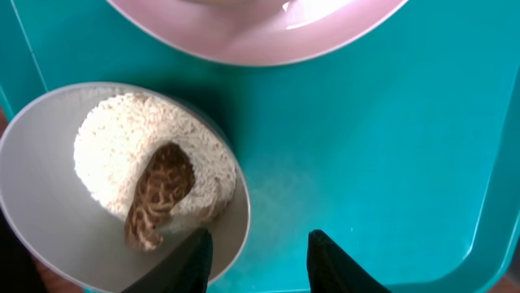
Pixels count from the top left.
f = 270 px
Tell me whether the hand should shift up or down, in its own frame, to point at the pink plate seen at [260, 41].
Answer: Up.
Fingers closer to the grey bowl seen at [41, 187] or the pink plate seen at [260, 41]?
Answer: The pink plate.
